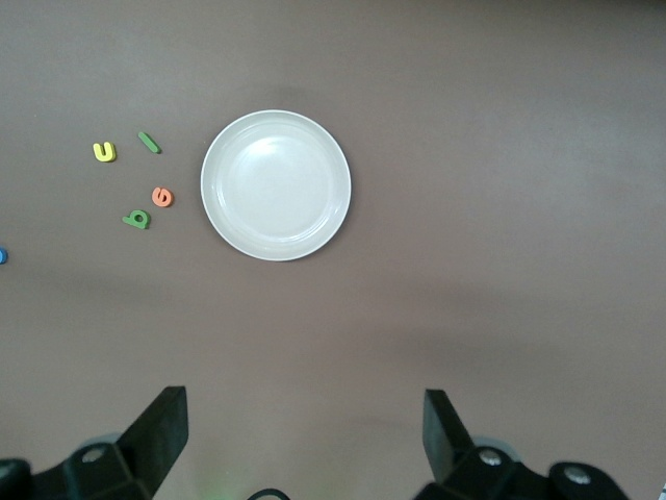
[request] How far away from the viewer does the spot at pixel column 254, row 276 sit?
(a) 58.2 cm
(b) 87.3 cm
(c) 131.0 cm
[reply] (a)
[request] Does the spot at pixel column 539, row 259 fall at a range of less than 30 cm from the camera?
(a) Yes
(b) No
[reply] (b)
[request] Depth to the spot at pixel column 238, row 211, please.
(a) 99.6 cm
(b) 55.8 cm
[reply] (b)
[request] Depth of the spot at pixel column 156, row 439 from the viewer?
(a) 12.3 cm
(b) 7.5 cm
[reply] (a)
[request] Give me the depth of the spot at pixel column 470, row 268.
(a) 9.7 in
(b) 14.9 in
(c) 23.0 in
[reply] (c)
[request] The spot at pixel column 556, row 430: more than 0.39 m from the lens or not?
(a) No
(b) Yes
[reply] (b)
